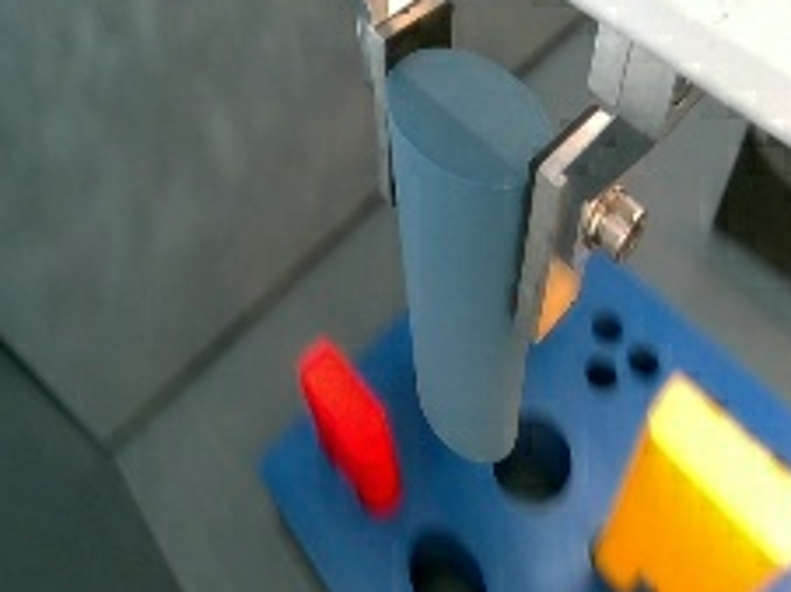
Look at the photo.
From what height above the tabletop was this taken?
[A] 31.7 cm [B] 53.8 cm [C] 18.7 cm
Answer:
[A]
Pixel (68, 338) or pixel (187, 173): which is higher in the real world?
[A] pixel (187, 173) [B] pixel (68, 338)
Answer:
[A]
